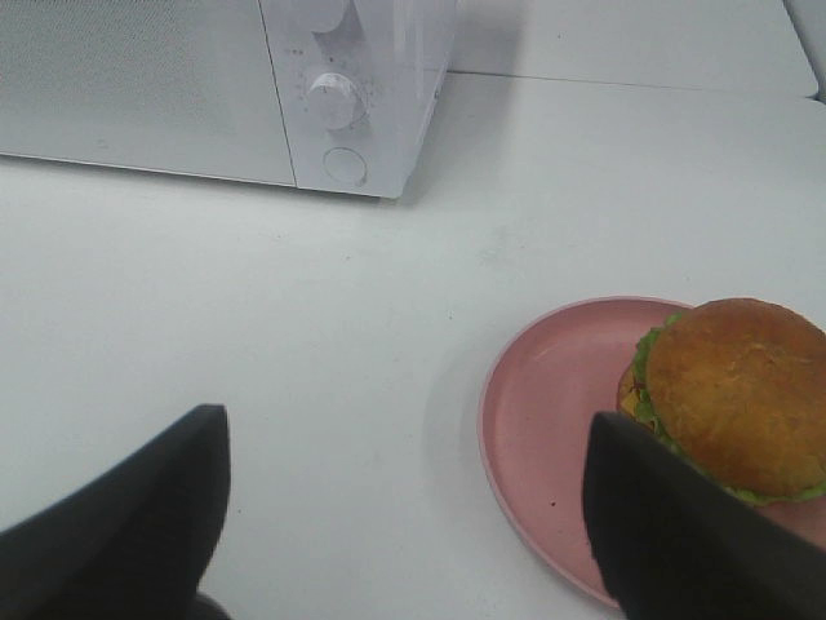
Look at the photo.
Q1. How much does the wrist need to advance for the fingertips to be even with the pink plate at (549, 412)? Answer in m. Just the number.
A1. 0.248

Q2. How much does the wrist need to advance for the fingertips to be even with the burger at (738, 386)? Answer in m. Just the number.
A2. 0.169

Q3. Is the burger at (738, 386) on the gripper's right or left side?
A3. right

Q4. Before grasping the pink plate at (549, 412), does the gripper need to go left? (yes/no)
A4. no

